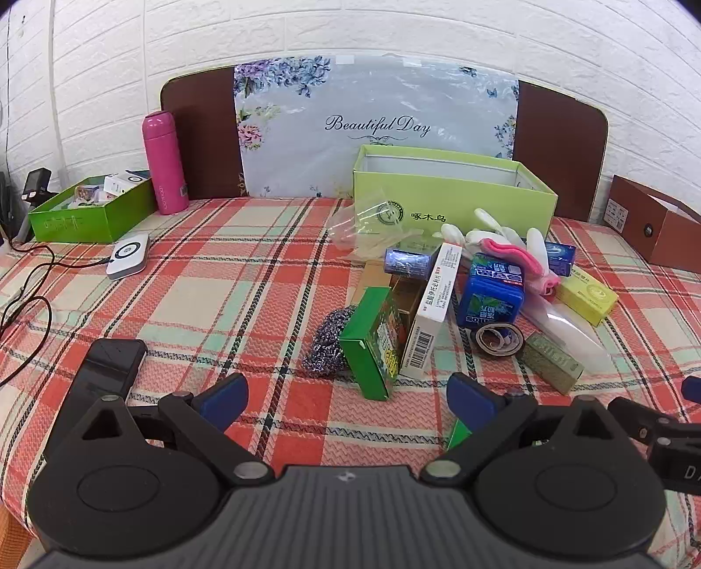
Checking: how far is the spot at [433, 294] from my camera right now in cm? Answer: 23.3 centimetres.
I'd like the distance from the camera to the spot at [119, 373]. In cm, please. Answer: 23.3 centimetres.
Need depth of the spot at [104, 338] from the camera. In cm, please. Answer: 26.5 centimetres.
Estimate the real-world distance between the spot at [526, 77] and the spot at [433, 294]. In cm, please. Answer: 49.6 centimetres.
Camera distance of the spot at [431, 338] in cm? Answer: 22.5 centimetres.
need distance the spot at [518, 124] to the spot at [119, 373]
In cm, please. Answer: 65.6 centimetres.
